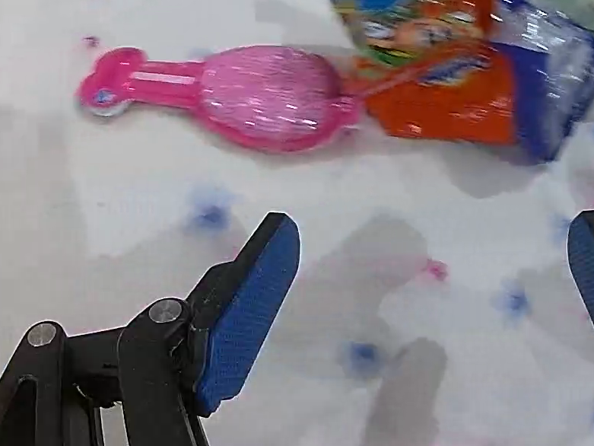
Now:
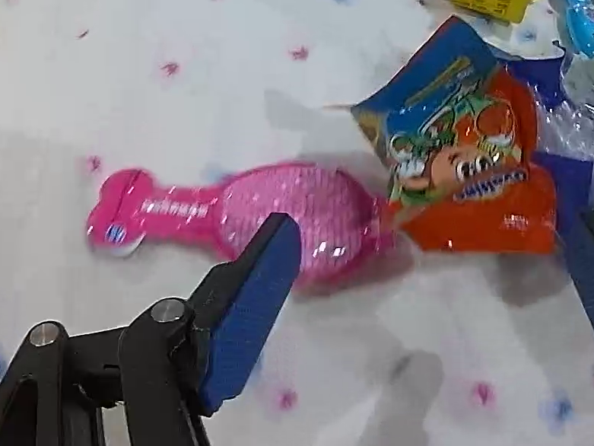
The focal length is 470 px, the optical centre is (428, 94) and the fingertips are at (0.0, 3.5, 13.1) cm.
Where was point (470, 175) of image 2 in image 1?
[434, 42]
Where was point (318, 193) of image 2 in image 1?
[293, 68]
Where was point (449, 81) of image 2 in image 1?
out of view
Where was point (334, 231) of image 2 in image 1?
[306, 101]
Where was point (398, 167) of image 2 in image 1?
[368, 33]
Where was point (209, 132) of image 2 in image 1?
[199, 20]
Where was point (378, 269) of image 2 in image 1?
[346, 143]
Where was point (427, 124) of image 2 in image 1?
[395, 3]
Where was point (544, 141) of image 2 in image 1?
[505, 33]
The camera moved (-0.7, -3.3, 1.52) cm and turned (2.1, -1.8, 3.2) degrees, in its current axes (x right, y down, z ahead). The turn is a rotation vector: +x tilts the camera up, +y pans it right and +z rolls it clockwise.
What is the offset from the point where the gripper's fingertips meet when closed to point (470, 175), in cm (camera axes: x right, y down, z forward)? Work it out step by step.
Match in image 1: (434, 42)
Lens distortion: small
Without the rotation = (434, 42) rotated by (-2.1, 1.8, -3.2) degrees = (446, 59)
Disparity in y = 59 - 175 = -116 px
Pixels from centre = 59 - 94 = -35 px
Depth = (focal length * move down - pixels from centre * move ahead) / disparity = (470 * (-3.3) - (-35) * 1.52) / (-116) = (-1551 - (-53.2)) / (-116) = -1497.8 / (-116) = 12.9 cm
Right of the camera = (x - centre x) * depth / focal length = (470 - 428) * 12.9 / 470 = 1.2 cm
Down from the camera = (y - centre y) * depth / focal length = (175 - 94) * 12.9 / 470 = 2.2 cm
Offset = (right, down, depth) - fingertips = (1.2, 2.2, 12.9) - (0.0, 3.5, 13.1) = (1.2, -1.3, -0.2) cm
Between the fingers? maybe
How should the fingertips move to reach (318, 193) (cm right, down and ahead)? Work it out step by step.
Match in image 1: (293, 68)
Lens distortion: small
Without the rotation = (293, 68) rotated by (-2.1, 1.8, -3.2) degrees = (308, 92)
Disparity in y = 92 - 193 = -101 px
Pixels from centre = 92 - 94 = -2 px
Depth = (focal length * move down - pixels from centre * move ahead) / disparity = (470 * (-3.3) - (-2) * 1.52) / (-101) = (-1551 - (-3.04)) / (-101) = -1547.96 / (-101) = 15.3 cm
Right of the camera: about -3.7 cm
Down from the camera: about 3.4 cm
Offset = (right, down, depth) - fingertips = (-3.7, 3.4, 15.3) - (0.0, 3.5, 13.1) = (-3.7, -0.1, 2.2) cm
Between the fingers? no
